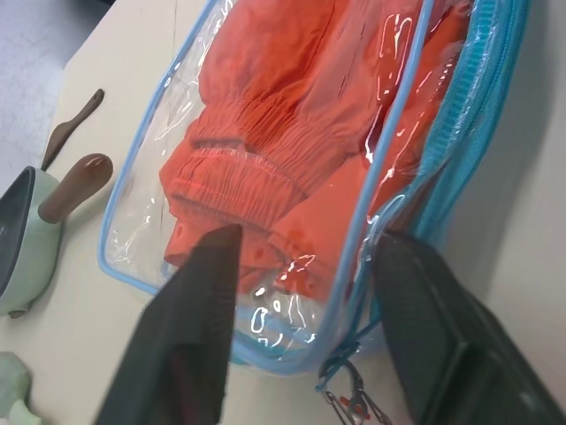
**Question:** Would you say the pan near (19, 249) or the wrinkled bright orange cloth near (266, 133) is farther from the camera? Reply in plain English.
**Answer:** The pan is more distant.

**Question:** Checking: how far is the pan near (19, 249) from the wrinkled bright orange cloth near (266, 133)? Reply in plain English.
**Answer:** My estimate is 0.354 metres.

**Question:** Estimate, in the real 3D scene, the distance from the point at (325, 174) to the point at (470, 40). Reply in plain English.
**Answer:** roughly 0.058 metres

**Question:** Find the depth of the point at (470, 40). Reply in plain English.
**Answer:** 0.101 metres from the camera.

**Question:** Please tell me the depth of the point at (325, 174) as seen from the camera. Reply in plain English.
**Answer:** Its depth is about 0.119 metres.

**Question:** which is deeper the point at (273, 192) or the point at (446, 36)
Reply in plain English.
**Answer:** The point at (273, 192).

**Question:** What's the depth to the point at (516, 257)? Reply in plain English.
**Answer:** It's roughly 0.115 metres from the lens.

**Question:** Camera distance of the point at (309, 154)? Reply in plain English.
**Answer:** Roughly 0.127 metres from the viewpoint.

